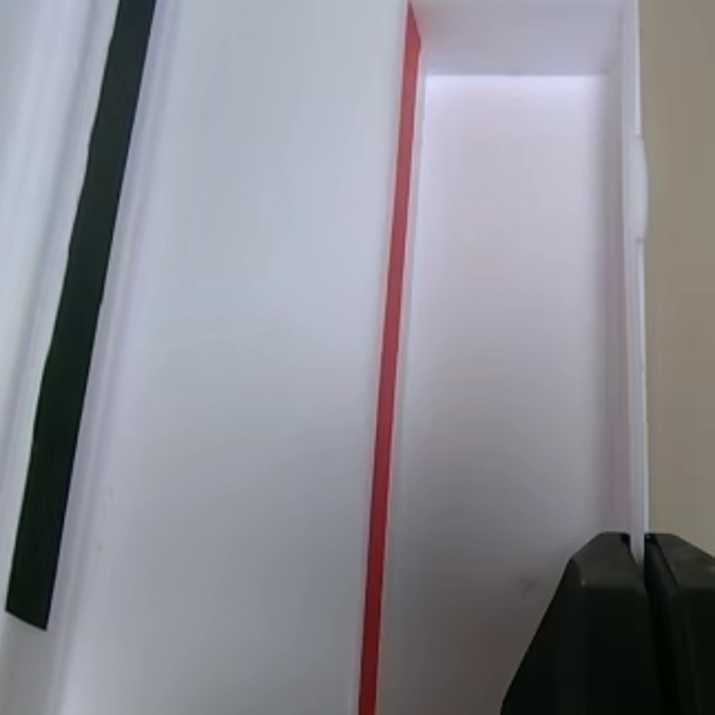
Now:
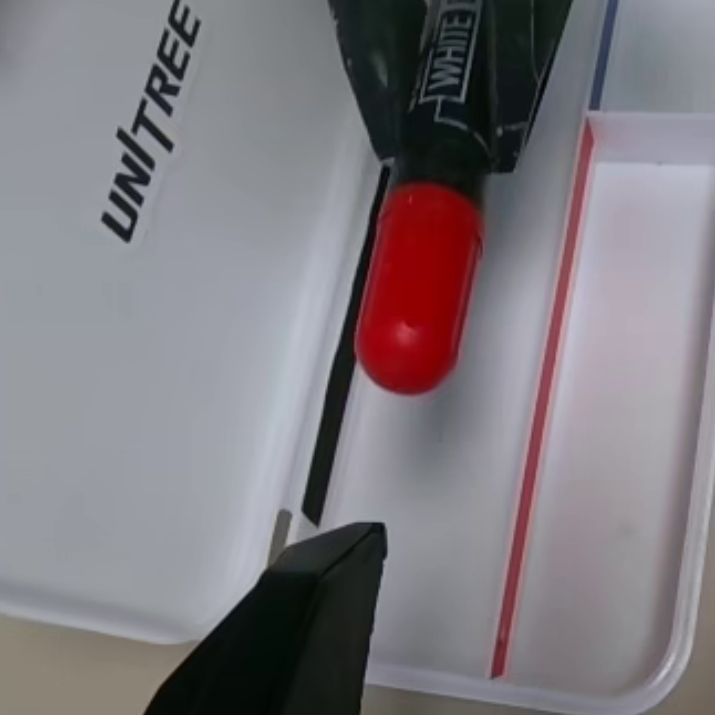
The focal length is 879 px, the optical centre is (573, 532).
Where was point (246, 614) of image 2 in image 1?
on the gripper
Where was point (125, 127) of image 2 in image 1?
out of view
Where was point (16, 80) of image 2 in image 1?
out of view
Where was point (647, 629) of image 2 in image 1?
out of view
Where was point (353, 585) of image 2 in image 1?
on the gripper
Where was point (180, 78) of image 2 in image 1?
out of view
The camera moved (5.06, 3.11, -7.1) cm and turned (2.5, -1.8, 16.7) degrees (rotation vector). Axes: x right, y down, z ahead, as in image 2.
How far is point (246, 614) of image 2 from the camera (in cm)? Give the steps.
Match in image 1: it moves with the camera, so can't triangulate
Estimated depth ~ 9.4 cm
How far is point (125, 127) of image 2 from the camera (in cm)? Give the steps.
Match in image 1: out of view, so can't triangulate
Estimated depth ~ 16.8 cm
